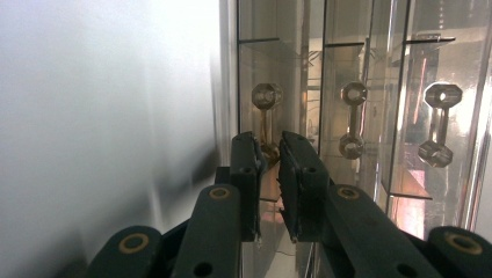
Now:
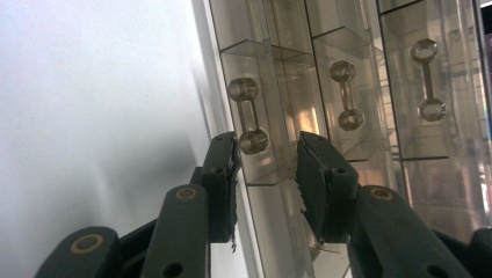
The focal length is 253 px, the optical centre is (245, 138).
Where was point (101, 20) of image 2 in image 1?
out of view
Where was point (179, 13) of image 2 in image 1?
out of view
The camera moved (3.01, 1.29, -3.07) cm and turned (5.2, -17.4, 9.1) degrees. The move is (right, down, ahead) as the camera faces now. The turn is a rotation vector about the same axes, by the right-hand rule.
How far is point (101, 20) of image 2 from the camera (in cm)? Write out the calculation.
Match in image 1: out of view, so can't triangulate
Depth by eye ≈ 8.9 cm
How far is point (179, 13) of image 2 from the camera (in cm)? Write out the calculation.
Match in image 1: out of view, so can't triangulate
Depth by eye ≈ 11.7 cm
